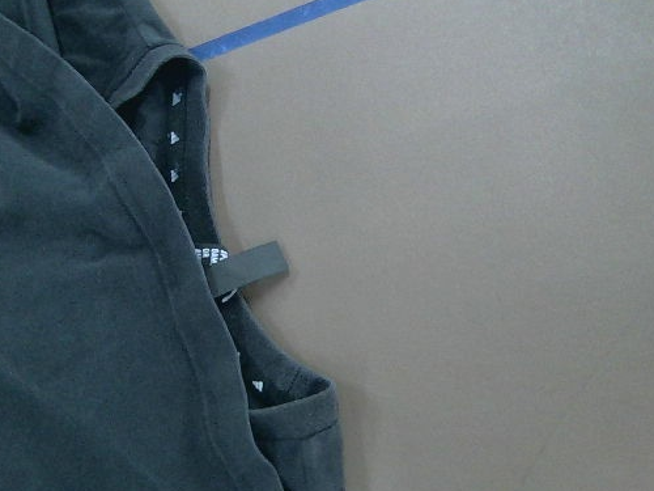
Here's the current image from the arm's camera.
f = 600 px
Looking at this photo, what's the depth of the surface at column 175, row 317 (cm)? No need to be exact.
28 cm
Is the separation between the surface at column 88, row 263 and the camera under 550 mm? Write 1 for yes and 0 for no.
1
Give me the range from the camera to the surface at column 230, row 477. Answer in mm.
263 mm
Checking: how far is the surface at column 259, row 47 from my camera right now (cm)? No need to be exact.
31 cm
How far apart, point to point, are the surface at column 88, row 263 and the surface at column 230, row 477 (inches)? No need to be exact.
5 in
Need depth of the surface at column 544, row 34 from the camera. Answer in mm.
273 mm
